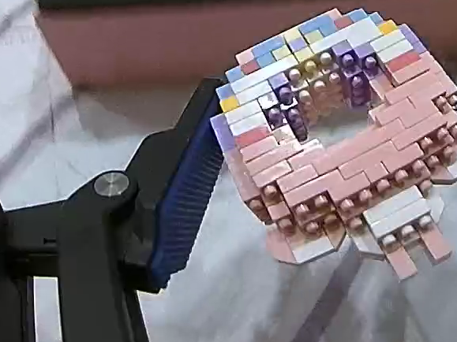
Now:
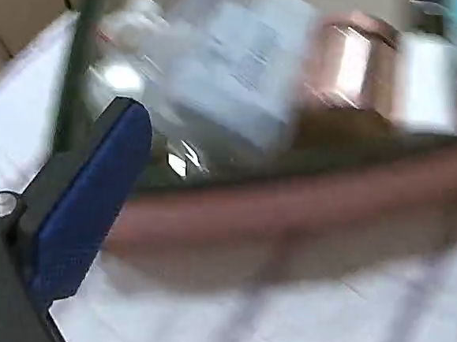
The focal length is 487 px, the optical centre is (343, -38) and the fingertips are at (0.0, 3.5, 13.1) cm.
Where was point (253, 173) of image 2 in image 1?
out of view
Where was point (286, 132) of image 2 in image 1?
out of view
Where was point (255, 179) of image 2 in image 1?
out of view
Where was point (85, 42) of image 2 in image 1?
out of view
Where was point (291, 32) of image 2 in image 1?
out of view
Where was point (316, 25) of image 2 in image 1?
out of view
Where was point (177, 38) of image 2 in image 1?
out of view
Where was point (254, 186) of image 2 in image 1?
[253, 2]
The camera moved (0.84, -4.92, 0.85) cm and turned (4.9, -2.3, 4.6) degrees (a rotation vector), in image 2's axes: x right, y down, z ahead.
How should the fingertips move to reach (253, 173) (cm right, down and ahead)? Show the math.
Match in image 1: out of view, so can't triangulate
Estimated depth ≈ 14.9 cm
Right of the camera ≈ -3.0 cm
Down from the camera ≈ 7.0 cm
From the fingertips = (right, down, depth) - fingertips = (-3.0, 7.0, 14.9) - (0.0, 3.5, 13.1) = (-3.0, 3.5, 1.8) cm
Between the fingers? no
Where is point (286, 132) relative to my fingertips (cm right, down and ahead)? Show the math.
Match in image 1: out of view, so can't triangulate
Estimated depth ≈ 17.0 cm
Right of the camera ≈ -2.1 cm
Down from the camera ≈ 6.2 cm
From the fingertips = (right, down, depth) - fingertips = (-2.1, 6.2, 17.0) - (0.0, 3.5, 13.1) = (-2.1, 2.7, 3.9) cm
Between the fingers? no
